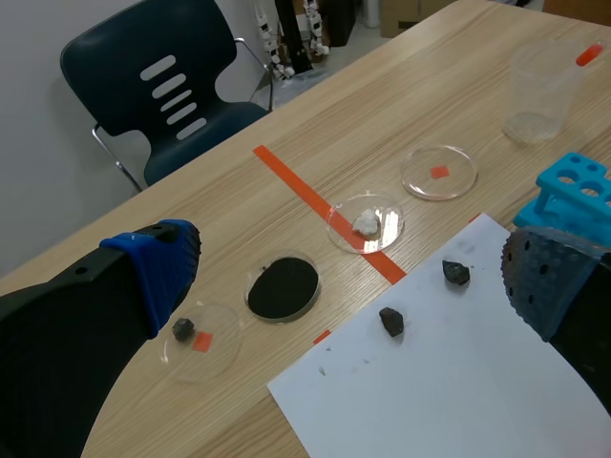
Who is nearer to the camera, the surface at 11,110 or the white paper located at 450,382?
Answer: the white paper located at 450,382
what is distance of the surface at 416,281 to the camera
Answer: 39 cm
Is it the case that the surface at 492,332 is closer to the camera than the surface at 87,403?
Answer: no
